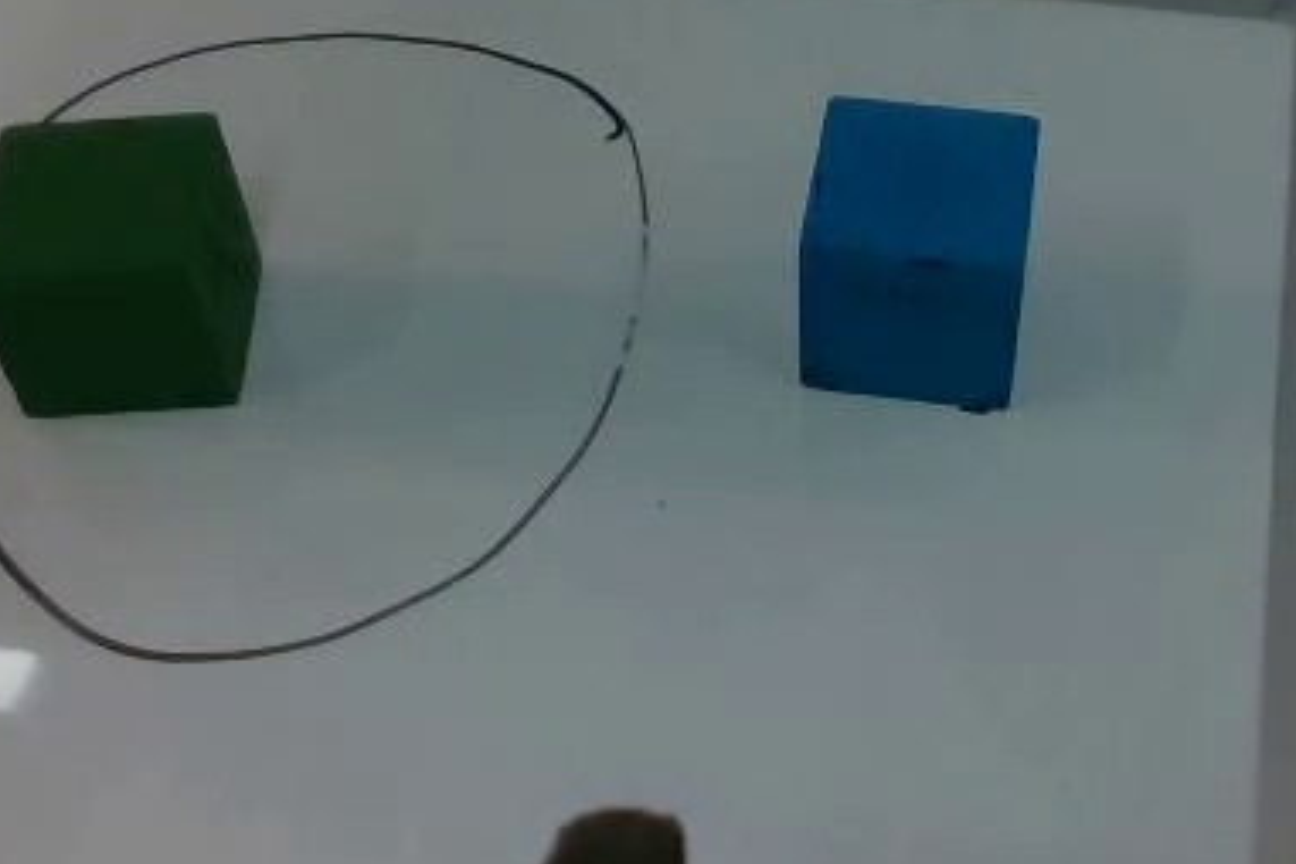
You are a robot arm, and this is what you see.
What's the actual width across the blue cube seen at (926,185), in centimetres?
4.7 cm

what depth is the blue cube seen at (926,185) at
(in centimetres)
45.0 cm

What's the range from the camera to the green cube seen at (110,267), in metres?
0.446 m

